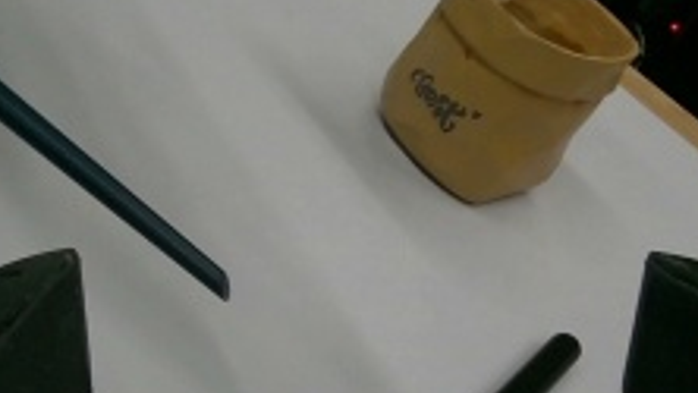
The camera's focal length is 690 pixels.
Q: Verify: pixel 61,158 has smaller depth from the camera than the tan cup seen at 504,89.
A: yes
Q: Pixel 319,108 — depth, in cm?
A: 31.4 cm
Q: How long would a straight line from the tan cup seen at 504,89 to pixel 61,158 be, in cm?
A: 17.2 cm
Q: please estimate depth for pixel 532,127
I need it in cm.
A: 27.7 cm
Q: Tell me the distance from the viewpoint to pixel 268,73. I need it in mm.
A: 320 mm
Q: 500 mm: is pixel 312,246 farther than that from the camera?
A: no
